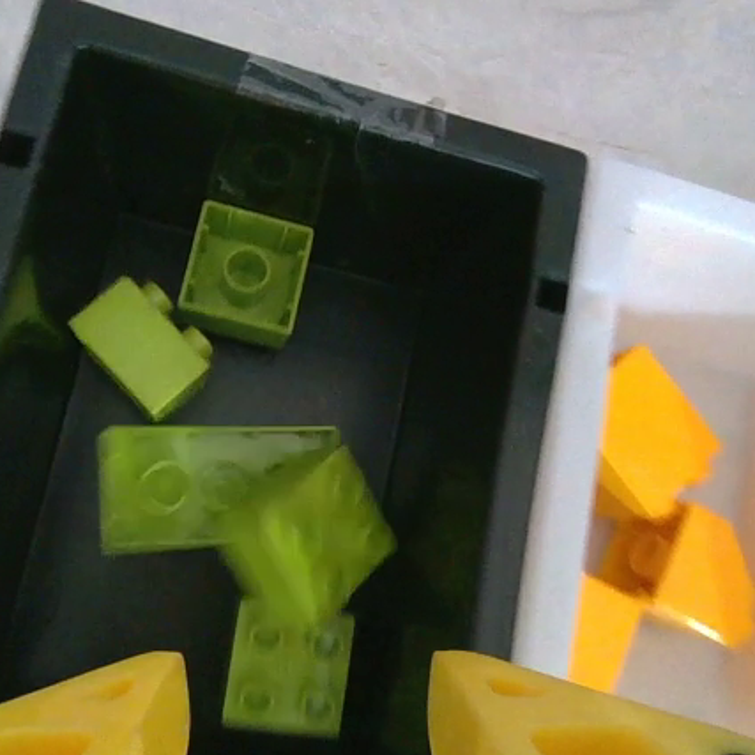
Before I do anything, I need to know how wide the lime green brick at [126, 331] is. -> 2.0 centimeters
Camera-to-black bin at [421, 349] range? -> 21.0 centimeters
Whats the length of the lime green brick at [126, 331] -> 3.4 centimeters
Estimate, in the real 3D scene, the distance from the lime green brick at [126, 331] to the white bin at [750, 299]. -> 16.0 centimeters
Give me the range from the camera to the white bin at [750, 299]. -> 17.7 centimeters
